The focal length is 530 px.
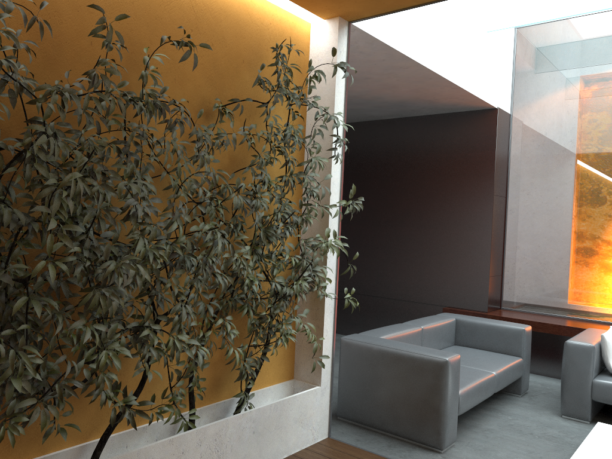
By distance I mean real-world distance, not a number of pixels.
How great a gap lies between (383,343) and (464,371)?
0.86 m

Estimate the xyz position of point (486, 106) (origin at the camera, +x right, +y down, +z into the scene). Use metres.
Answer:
(2.09, -1.42, 6.15)

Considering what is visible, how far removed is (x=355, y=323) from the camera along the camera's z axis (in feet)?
24.2

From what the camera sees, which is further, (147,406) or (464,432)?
(464,432)

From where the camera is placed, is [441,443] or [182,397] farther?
[441,443]

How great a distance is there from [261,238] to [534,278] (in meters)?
4.39

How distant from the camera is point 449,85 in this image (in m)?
5.32

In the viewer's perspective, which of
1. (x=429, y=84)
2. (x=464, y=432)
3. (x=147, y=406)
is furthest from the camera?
(x=429, y=84)

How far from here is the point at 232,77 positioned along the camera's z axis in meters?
3.29

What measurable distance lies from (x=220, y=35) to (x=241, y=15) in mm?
242

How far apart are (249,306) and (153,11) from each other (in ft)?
5.71

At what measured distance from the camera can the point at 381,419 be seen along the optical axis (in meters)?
3.93

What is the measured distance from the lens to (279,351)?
3.75 meters

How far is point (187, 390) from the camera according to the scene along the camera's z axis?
3.12m

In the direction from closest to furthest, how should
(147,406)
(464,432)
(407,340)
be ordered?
(147,406), (464,432), (407,340)

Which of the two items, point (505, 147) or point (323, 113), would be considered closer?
point (323, 113)

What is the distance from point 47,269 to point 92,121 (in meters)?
0.72

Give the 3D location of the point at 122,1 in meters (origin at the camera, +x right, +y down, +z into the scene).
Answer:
(-0.93, -1.16, 2.69)

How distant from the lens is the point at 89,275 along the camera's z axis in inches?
81.9

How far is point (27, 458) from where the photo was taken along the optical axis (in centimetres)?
242

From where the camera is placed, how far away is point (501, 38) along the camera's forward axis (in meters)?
6.20

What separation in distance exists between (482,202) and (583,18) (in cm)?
237

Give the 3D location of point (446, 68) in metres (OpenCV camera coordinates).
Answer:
(1.34, -1.54, 5.08)
